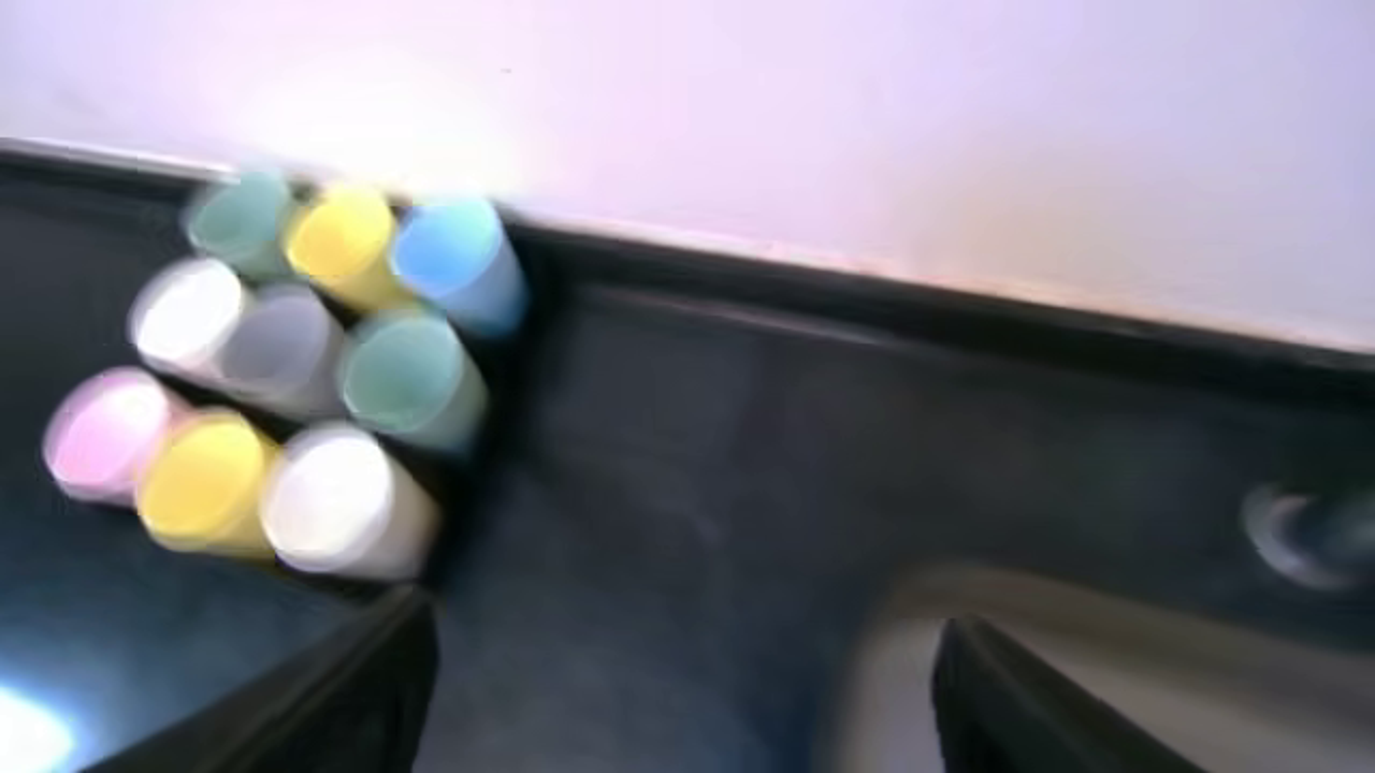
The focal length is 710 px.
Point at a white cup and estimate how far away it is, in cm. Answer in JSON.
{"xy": [334, 499], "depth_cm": 38.6}
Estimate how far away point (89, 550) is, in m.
0.51
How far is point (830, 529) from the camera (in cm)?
41.7
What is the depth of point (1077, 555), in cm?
38.7
